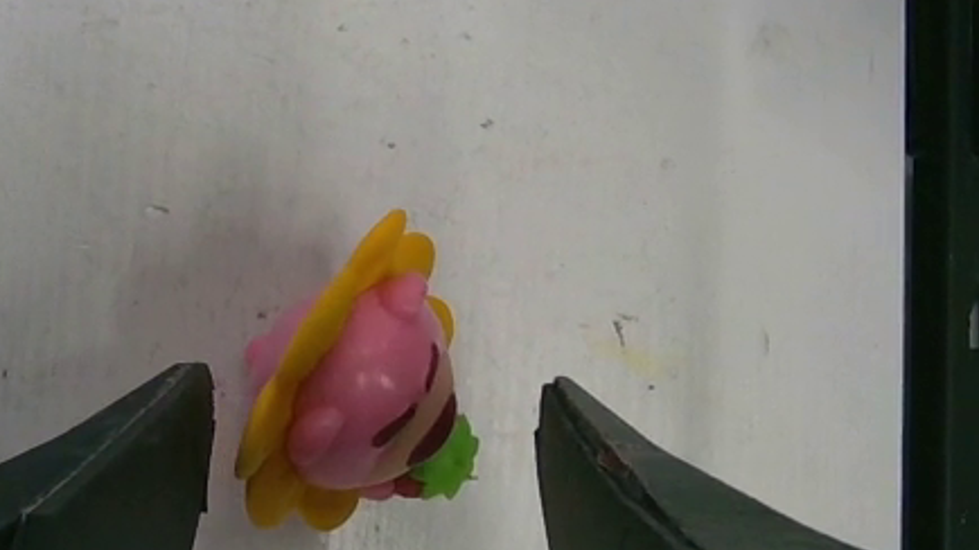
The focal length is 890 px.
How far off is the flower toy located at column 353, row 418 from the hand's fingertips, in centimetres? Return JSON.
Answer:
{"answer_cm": 1.4}
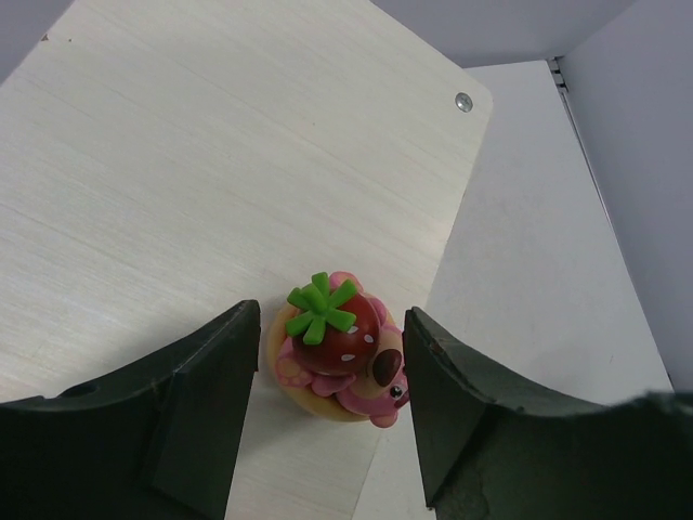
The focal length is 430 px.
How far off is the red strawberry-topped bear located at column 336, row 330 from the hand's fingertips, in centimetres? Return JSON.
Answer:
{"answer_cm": 1.2}
